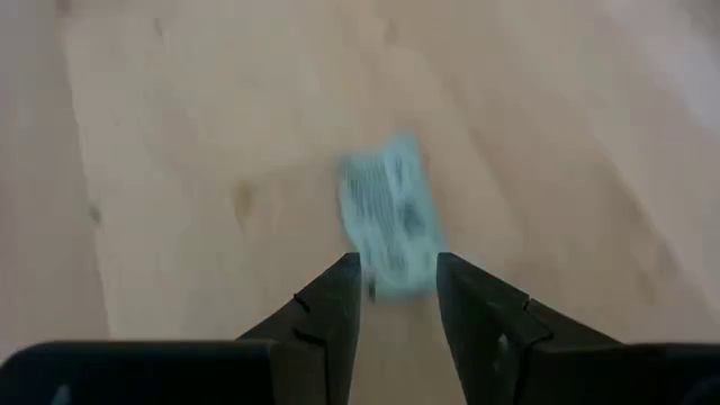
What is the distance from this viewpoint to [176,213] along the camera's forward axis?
0.127m

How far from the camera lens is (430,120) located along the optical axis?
5.86 inches

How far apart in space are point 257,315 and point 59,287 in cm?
6.4

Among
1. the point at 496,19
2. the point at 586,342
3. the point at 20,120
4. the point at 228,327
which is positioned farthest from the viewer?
the point at 496,19

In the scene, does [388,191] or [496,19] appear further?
[496,19]

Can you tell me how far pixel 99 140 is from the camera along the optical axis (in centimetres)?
13.5

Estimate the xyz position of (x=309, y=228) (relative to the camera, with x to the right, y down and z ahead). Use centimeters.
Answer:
(-1.8, 0.9, 12.9)

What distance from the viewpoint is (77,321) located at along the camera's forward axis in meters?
0.113

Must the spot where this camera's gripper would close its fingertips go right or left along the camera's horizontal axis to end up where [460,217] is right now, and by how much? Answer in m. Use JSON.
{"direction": "right", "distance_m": 0.026}

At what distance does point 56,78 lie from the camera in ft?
0.471

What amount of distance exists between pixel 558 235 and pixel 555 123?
50 millimetres

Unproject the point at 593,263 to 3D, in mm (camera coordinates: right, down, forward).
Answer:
(85, 22, 131)

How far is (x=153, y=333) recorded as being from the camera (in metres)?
0.113

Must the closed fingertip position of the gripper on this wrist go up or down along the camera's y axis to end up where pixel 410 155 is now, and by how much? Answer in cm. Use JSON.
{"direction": "up", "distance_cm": 3.7}

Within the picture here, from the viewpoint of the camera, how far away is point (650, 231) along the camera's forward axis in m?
0.137

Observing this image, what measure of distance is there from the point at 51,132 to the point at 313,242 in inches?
4.25

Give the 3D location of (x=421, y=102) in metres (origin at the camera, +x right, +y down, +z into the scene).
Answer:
(0.025, -0.042, 0.152)

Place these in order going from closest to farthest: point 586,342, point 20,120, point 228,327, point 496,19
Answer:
point 586,342
point 228,327
point 20,120
point 496,19

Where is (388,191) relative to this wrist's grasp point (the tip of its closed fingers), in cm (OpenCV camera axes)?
(-0.1, -2.3, 2.5)

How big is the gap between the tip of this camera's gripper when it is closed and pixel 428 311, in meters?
0.025

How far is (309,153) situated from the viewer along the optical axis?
140mm

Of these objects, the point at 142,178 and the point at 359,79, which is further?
the point at 359,79

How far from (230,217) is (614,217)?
14.4 centimetres

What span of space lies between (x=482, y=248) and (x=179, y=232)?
0.107 metres

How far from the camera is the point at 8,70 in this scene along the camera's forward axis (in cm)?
14.3

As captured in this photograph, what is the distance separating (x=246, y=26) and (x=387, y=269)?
0.400 ft

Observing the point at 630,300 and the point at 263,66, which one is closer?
the point at 630,300
